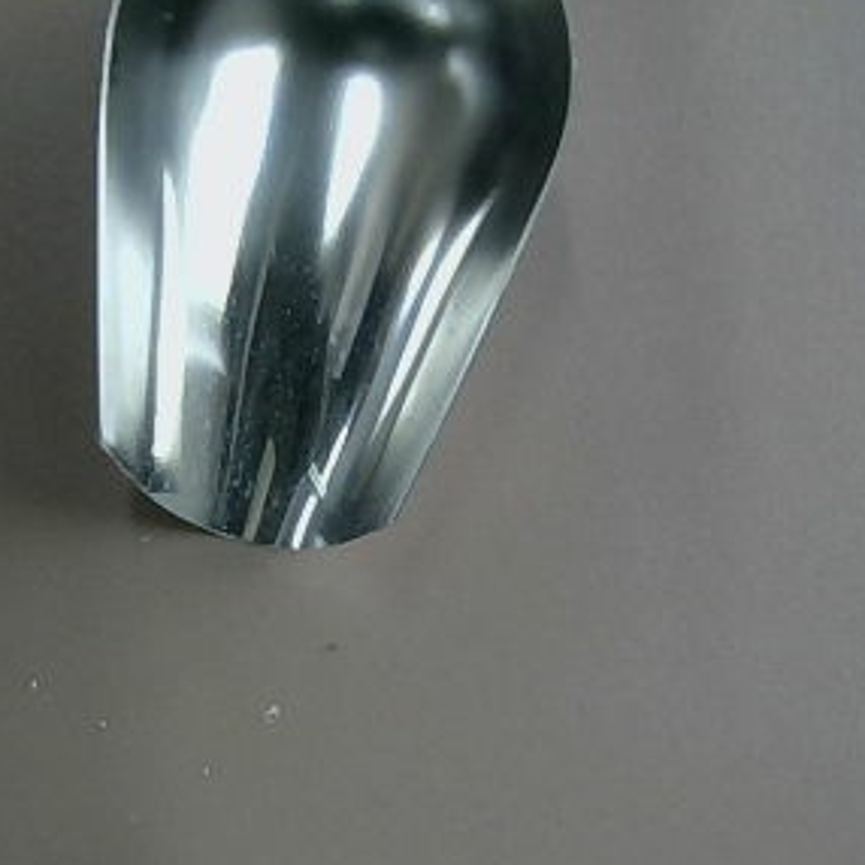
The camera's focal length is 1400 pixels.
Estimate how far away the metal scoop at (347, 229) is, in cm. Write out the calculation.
Actual size ≈ 9.0 cm
Opposite edges: (101, 229), (527, 229)
Size in pixels = 527 - 101 = 426 px
Distance = focal length * actual size / size in pixels = 1400 * 9.0 / 426 = 29.6 cm
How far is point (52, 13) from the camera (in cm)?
32.8
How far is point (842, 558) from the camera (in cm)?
33.3
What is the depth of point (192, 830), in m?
0.33
